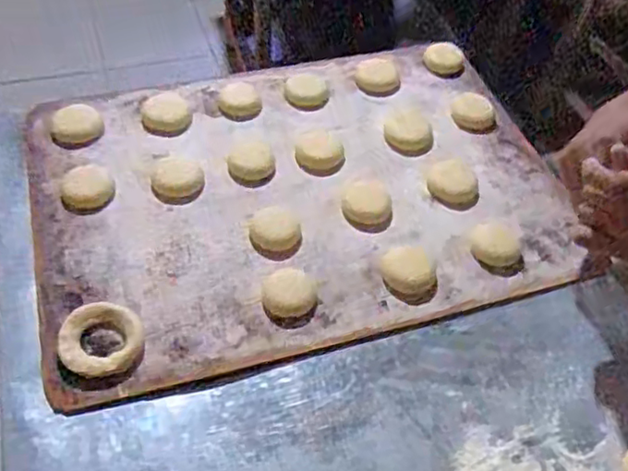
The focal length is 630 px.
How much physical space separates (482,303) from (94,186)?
0.45m

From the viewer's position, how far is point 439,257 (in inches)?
26.74

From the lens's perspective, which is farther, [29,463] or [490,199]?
[490,199]

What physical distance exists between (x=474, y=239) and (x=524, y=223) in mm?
67

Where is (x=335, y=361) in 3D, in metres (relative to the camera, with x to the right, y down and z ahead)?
(0.021, 0.120, 0.600)

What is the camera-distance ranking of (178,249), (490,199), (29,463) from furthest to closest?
(490,199), (178,249), (29,463)

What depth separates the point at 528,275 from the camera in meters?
0.68

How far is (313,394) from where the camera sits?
58.0cm

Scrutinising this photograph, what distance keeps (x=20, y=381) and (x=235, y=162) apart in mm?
323

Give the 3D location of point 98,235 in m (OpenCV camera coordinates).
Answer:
(-0.230, 0.000, 0.672)

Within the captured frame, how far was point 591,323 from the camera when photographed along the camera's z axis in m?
0.65

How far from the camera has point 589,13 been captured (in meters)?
1.12

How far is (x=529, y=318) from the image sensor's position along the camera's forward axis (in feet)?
2.12

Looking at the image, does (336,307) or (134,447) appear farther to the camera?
(336,307)

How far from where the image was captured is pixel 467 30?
1.08 meters

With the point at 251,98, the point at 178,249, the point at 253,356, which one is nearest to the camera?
the point at 253,356

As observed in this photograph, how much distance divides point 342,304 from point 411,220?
0.14 meters

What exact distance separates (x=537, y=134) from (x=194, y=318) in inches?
32.26

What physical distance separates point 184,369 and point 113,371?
0.207 feet

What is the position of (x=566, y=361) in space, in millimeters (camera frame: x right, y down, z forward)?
(248, 124, 617)

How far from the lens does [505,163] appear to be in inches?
30.40

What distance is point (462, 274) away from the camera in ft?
2.19

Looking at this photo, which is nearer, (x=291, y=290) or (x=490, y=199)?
(x=291, y=290)
